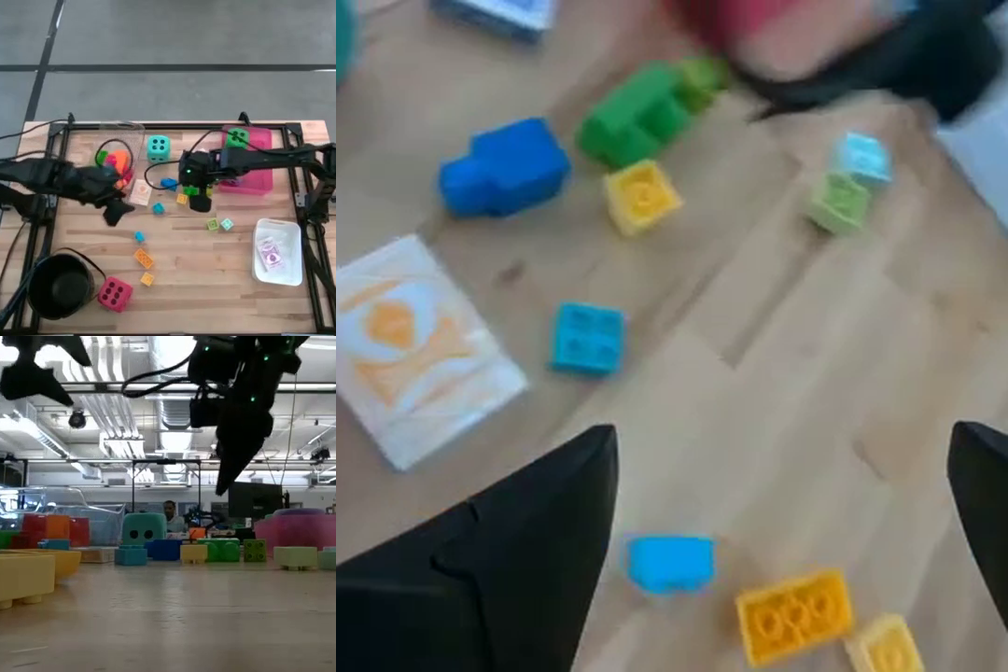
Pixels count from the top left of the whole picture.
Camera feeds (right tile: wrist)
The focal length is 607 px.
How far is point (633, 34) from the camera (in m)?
0.389
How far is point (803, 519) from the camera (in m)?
0.353
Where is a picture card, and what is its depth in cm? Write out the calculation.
Position in the image: (411, 346)
Endpoints: (342, 266), (465, 430)
Size in pixels = sqrt((465 - 342)^2 + (430 - 266)^2) = 205 px
True size: about 9.2 cm
Distance from the camera = focal length * true size / size in pixels = 607 * 9.2 / 205 = 27.2 cm
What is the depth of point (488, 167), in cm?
29.4
